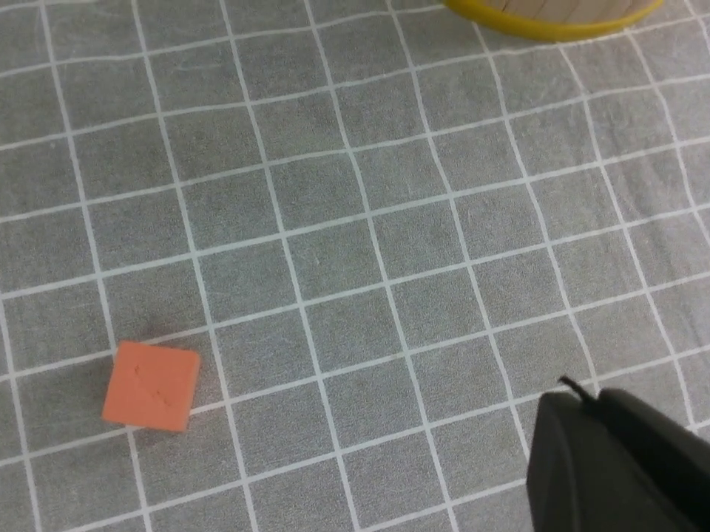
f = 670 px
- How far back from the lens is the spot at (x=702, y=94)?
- 17.6 inches
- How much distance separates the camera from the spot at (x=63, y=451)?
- 12.4 inches
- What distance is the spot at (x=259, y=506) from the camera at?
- 12.8 inches
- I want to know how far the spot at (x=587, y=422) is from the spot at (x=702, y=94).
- 16.4 inches
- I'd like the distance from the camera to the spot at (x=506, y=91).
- 16.2 inches
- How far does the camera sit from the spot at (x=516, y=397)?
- 14.4 inches
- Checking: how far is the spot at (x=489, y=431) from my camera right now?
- 14.1 inches
